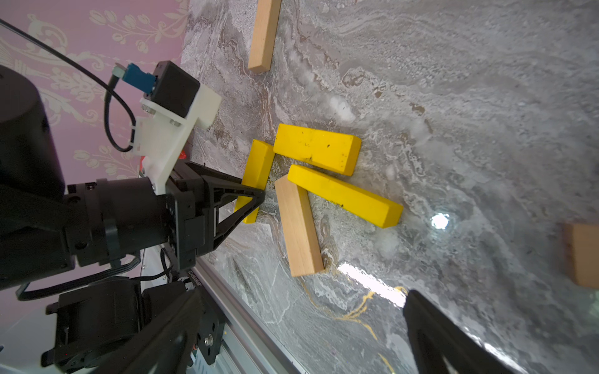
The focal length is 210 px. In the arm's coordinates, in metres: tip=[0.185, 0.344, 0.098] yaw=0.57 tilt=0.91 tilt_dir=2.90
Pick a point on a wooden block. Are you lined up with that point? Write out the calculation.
Wooden block: at (302, 247)
Where the gripper would land if lowered vertically: (377, 268)
Gap right in the image ~ -0.062 m
Gap up in the image ~ 0.011 m
Image right, in the arm's axes = (cos(yaw), sin(yaw)) = (cos(0.57), sin(0.57)) = (0.842, 0.540)
Image up, in the arm's axes = (-sin(yaw), cos(yaw)) = (-0.540, 0.842)
Move = gap right * image right + gap up * image up = -0.062 * (0.842, 0.540) + 0.011 * (-0.540, 0.842) = (-0.058, -0.024) m
Goal = tip + move = (0.185, 0.344) + (-0.058, -0.024) = (0.127, 0.320) m
Length of the move = sqrt((-0.058)**2 + (-0.024)**2) = 0.063 m
Lined up (within 0.02 m)? 0.063 >= 0.02, so no
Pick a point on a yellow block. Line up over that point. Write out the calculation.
Yellow block: at (371, 207)
Where the gripper would land if lowered vertically: (377, 268)
Gap right in the image ~ 0.010 m, after correcting for the viewing angle (in raw pixels, the point is left of the landing spot)
Gap up in the image ~ 0.042 m
Image right, in the arm's axes = (cos(yaw), sin(yaw)) = (cos(0.57), sin(0.57)) = (0.842, 0.540)
Image up, in the arm's axes = (-sin(yaw), cos(yaw)) = (-0.540, 0.842)
Move = gap right * image right + gap up * image up = 0.010 * (0.842, 0.540) + 0.042 * (-0.540, 0.842) = (-0.014, 0.041) m
Goal = tip + move = (0.185, 0.344) + (-0.014, 0.041) = (0.171, 0.385) m
Length of the move = sqrt((-0.014)**2 + 0.041**2) = 0.043 m
Lined up before the move (within 0.02 m)? 0.043 >= 0.02, so no
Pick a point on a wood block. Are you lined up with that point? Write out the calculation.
Wood block: at (259, 38)
Where the gripper would land if lowered vertically: (377, 268)
Gap right in the image ~ -0.124 m
Gap up in the image ~ 0.236 m
Image right, in the arm's axes = (cos(yaw), sin(yaw)) = (cos(0.57), sin(0.57)) = (0.842, 0.540)
Image up, in the arm's axes = (-sin(yaw), cos(yaw)) = (-0.540, 0.842)
Move = gap right * image right + gap up * image up = -0.124 * (0.842, 0.540) + 0.236 * (-0.540, 0.842) = (-0.232, 0.132) m
Goal = tip + move = (0.185, 0.344) + (-0.232, 0.132) = (-0.047, 0.476) m
Length of the move = sqrt((-0.232)**2 + 0.132**2) = 0.267 m
Lined up (within 0.02 m)? 0.267 >= 0.02, so no
